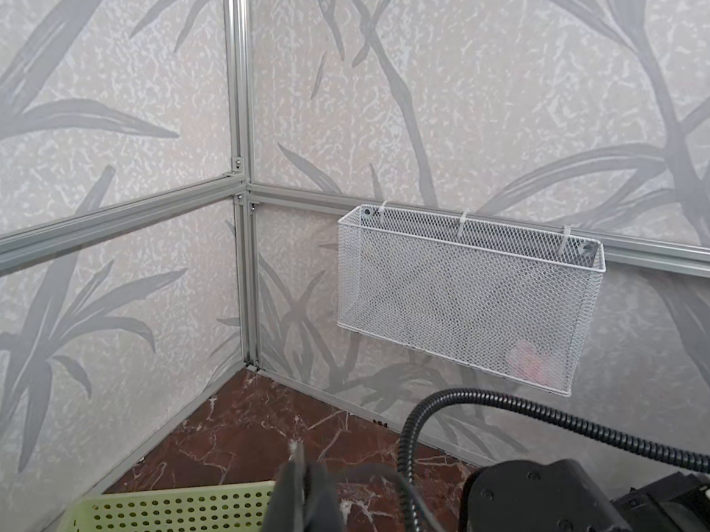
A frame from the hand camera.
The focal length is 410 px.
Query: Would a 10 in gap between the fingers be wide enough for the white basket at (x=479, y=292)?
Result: yes
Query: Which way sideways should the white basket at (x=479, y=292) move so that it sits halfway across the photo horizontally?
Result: left
